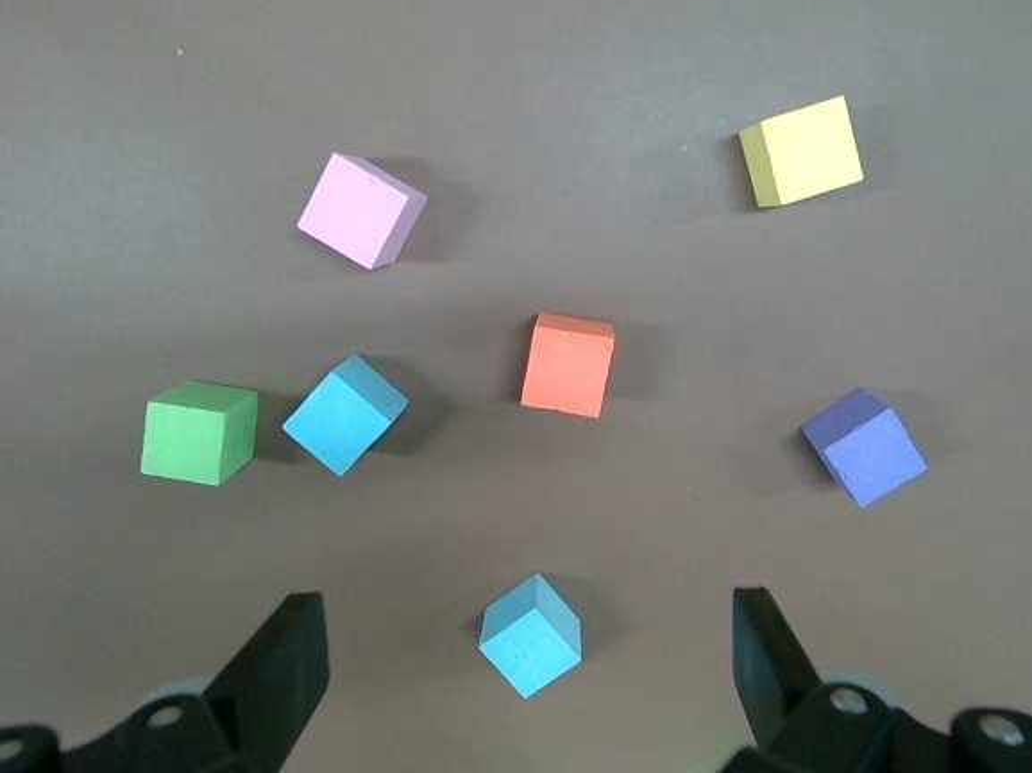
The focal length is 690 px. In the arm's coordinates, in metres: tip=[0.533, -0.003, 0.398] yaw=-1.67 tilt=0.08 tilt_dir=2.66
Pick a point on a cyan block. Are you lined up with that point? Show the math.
Cyan block: at (528, 634)
Spot straight below the gripper: (570, 339)
Gap right in the image ≈ -0.039 m
Gap up in the image ≈ -0.246 m
Image right, in the arm's axes = (cos(yaw), sin(yaw)) = (cos(-1.67), sin(-1.67)) = (-0.099, -0.995)
Image up, in the arm's axes = (-sin(yaw), cos(yaw)) = (0.995, -0.099)
Move = gap right · image right + gap up · image up = -0.039 · (-0.099, -0.995) + (-0.246) · (0.995, -0.099) = (-0.241, 0.063) m
Target = tip + move = (0.533, -0.003) + (-0.241, 0.063) = (0.292, 0.060) m
Length of the move = √((-0.241)² + 0.063²) = 0.249 m
Lined up (within 0.02 m)? 0.249 ≥ 0.02, so no
